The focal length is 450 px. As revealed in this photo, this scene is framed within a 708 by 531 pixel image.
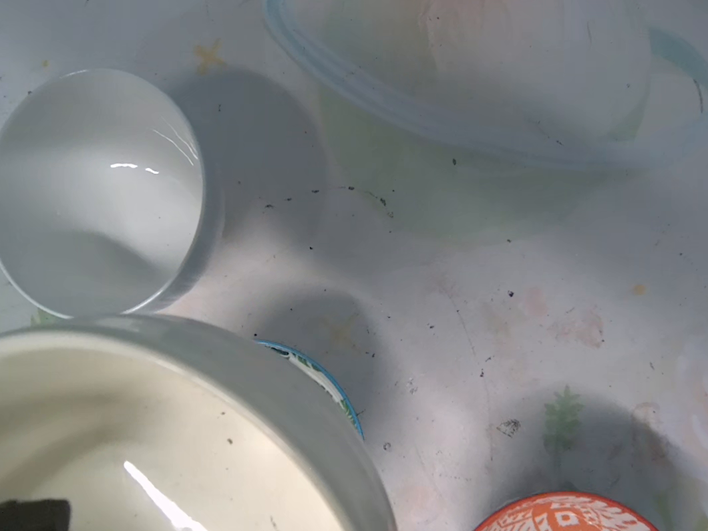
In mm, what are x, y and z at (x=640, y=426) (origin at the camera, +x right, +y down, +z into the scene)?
(167, 87, 245)

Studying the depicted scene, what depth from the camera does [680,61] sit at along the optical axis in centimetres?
27.1

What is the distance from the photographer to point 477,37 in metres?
0.29

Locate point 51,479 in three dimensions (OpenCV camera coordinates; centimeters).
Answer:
(-8.1, 5.4, 11.9)

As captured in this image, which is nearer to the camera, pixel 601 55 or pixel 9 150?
pixel 9 150

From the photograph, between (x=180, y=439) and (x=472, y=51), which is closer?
(x=180, y=439)

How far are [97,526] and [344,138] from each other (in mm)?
231

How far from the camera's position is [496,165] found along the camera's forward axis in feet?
0.91

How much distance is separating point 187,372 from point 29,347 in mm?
33

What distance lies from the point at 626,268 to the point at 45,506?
0.932 feet

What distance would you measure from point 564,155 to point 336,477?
0.25m

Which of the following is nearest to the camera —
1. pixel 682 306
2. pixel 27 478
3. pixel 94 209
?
pixel 27 478

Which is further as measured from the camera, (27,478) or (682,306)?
(682,306)

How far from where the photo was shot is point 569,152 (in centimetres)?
27.3

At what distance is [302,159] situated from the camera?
295 millimetres

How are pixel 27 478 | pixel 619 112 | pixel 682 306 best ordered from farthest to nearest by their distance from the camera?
pixel 619 112
pixel 682 306
pixel 27 478

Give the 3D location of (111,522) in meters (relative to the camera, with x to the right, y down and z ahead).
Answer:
(-0.069, 0.069, 0.126)

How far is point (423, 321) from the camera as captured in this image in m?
0.27

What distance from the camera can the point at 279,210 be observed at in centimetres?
29.3

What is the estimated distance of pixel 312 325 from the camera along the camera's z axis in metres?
0.28

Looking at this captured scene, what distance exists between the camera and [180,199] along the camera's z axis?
0.30 metres

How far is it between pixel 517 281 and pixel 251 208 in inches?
6.72

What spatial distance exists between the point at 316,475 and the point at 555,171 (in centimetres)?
25.2
